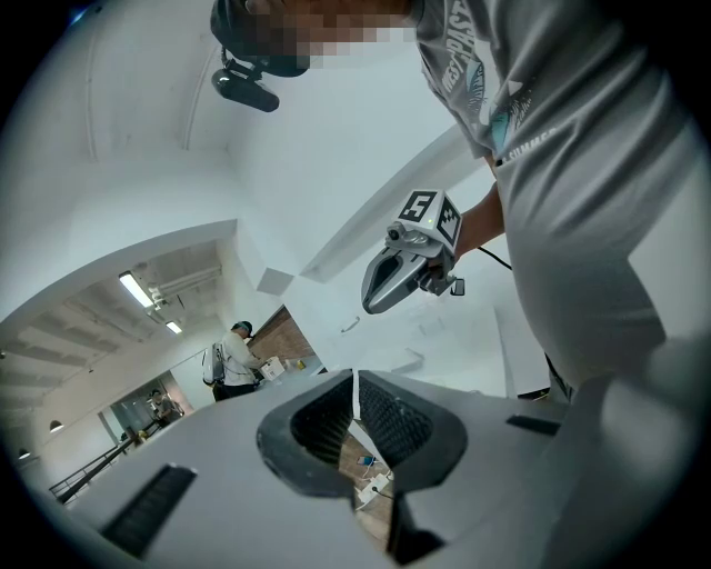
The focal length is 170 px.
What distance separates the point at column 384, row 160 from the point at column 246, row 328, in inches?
approx 81.0 inches

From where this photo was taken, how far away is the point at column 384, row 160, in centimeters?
The point at column 384, row 160 sits about 56.4 centimeters away.

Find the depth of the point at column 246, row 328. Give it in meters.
1.723 meters from the camera.

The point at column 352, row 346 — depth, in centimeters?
The depth is 119.1 centimeters.

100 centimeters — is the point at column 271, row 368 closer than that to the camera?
No.

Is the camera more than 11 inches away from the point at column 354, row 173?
Yes.

